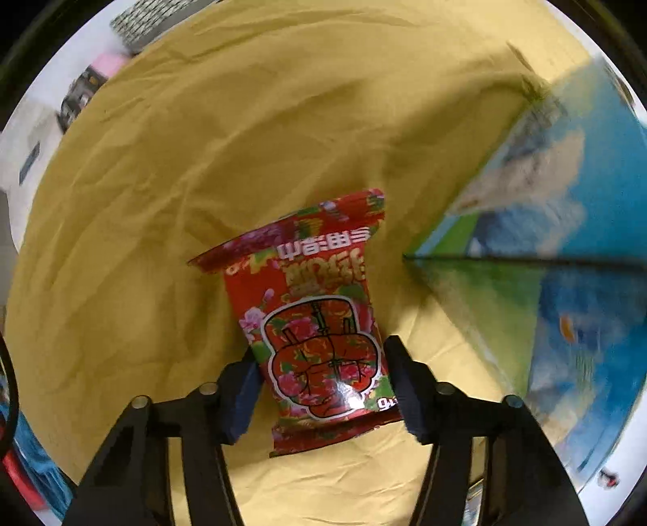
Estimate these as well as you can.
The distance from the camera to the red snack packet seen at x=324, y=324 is 3.6 inches.
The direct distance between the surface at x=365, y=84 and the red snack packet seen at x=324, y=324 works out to 4.8 inches.
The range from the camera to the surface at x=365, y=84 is 4.1 inches.
